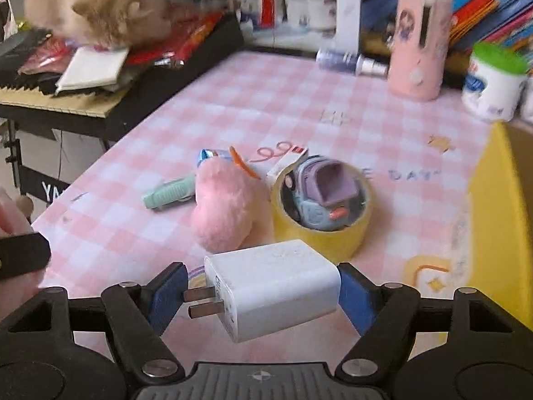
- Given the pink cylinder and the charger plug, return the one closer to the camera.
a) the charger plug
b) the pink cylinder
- a)
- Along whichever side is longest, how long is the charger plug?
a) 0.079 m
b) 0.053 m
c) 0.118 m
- b)
